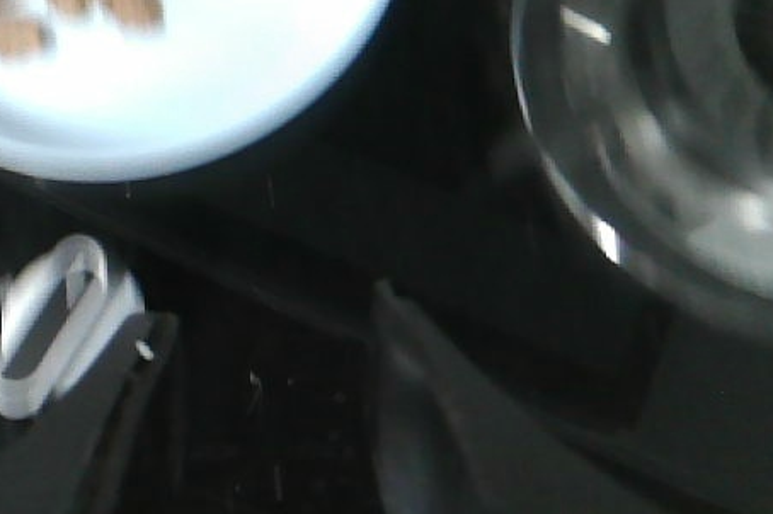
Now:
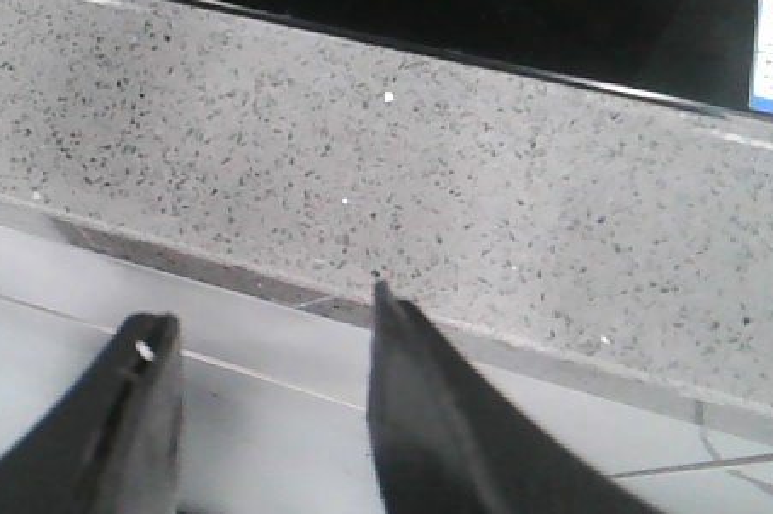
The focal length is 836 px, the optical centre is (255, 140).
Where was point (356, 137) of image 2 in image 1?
out of view
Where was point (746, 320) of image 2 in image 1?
out of view
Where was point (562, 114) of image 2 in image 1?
out of view
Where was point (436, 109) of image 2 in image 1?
out of view
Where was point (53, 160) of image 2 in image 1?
out of view
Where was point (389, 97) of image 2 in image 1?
out of view
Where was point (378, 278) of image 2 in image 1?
out of view
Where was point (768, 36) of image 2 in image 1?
out of view
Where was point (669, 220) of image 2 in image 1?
out of view
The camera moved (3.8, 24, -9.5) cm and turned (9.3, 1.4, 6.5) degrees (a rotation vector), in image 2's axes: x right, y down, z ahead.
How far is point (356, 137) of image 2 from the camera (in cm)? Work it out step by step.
In image 1: out of view, so can't triangulate
Depth by eye ≈ 27.3 cm
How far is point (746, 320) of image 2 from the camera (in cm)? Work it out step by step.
In image 1: out of view, so can't triangulate
Depth by eye ≈ 23.9 cm
